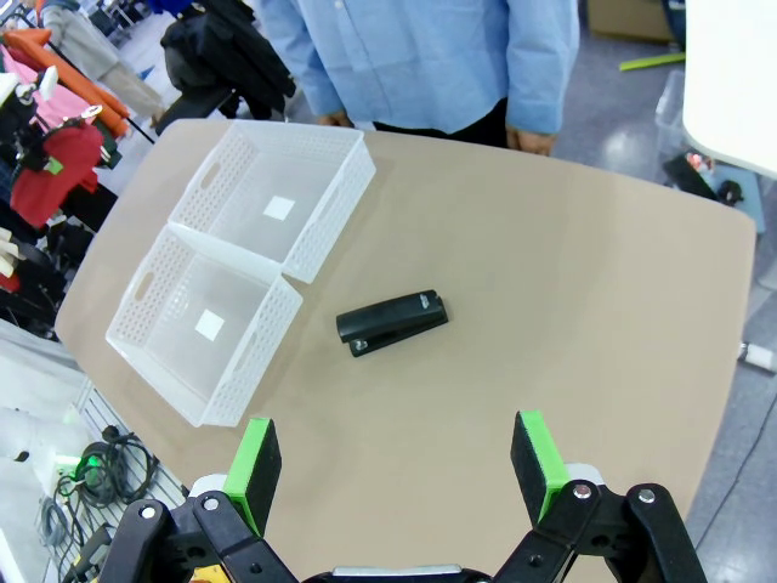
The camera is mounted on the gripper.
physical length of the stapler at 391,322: 11.5 cm
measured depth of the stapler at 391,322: 46.3 cm
